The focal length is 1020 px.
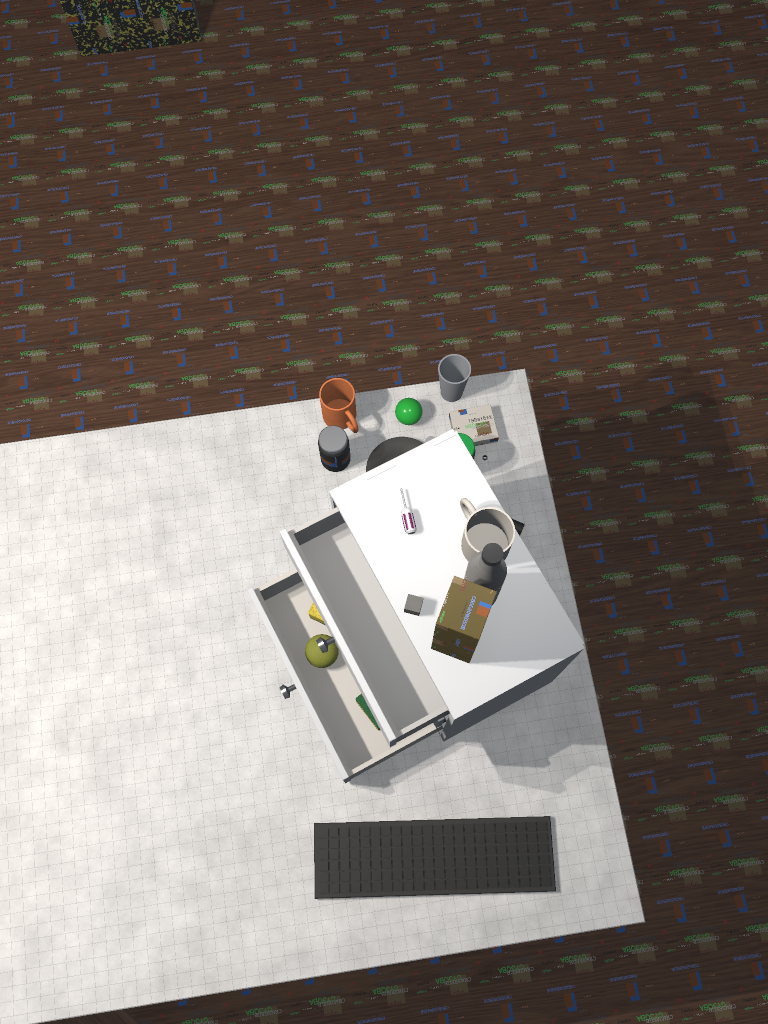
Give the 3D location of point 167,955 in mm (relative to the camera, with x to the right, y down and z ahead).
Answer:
(-385, 789, 1823)

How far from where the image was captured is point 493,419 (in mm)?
2112

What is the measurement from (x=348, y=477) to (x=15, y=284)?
1.571 meters

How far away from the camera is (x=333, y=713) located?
193.8 cm

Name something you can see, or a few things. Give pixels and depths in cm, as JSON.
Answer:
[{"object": "mug", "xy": [485, 529], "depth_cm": 169.5}]

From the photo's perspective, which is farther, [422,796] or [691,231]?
[691,231]

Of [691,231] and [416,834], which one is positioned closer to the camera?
[416,834]

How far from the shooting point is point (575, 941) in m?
2.518

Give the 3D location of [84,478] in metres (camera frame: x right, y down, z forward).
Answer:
(-0.616, -0.069, 2.106)

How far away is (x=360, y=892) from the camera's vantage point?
6.037ft

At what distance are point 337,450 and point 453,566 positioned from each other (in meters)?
0.435

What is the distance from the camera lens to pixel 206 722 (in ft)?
6.397

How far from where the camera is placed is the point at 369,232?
3.150 metres

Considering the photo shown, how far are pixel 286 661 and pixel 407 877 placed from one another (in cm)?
44.4

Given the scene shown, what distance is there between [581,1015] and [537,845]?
877 mm

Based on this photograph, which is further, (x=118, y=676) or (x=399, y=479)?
(x=118, y=676)

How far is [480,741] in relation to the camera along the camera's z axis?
193.5 centimetres

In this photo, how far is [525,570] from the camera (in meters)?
1.677
